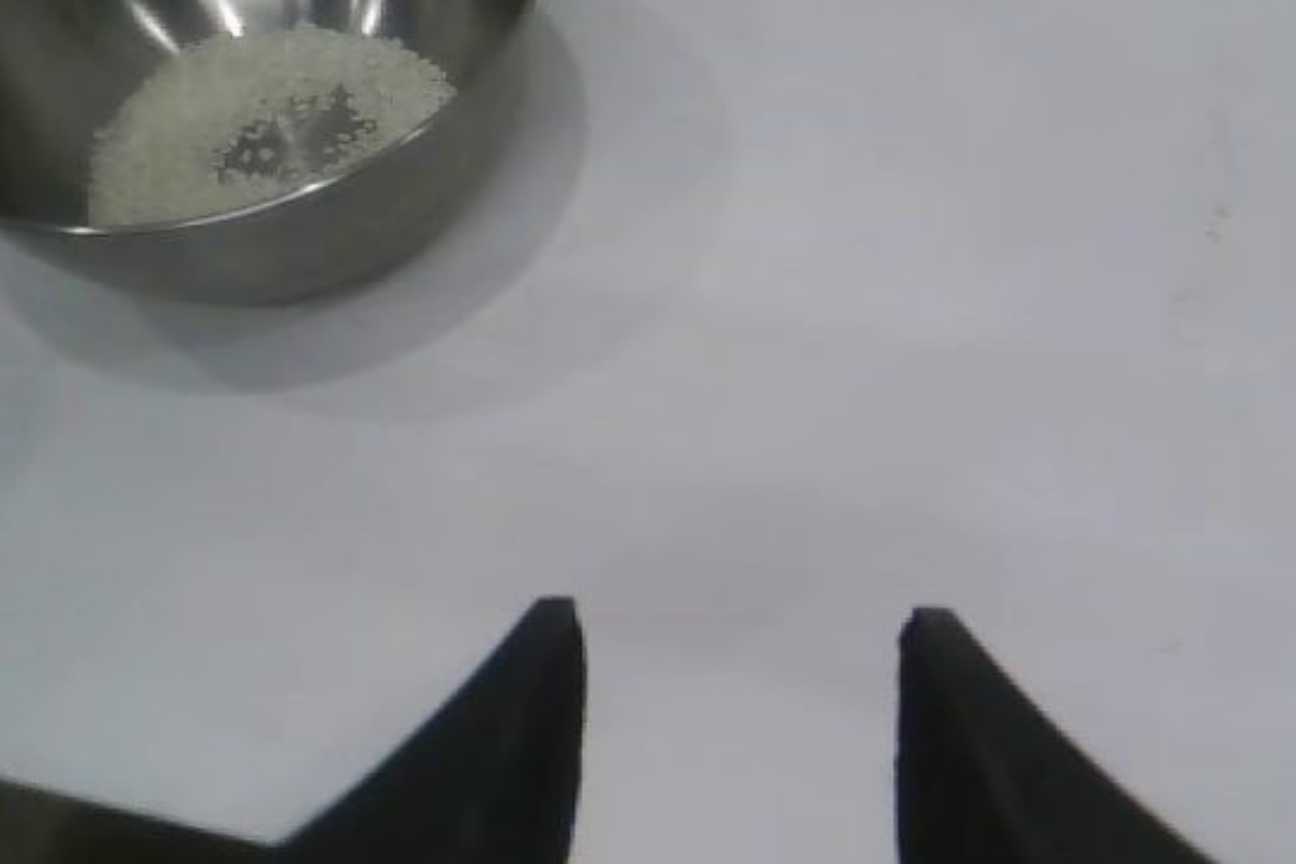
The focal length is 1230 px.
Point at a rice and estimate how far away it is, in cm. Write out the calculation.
Position in the image: (247, 120)
Opposite edges: (93, 168), (422, 58)
Size in pixels = sqrt((422 - 93)^2 + (168 - 58)^2) = 347 px
Actual size ≈ 11.3 cm
Distance = focal length * actual size / size in pixels = 1230 * 11.3 / 347 = 40.1 cm
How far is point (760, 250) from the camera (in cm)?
40.4
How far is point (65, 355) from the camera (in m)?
0.387
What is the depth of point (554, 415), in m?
0.372
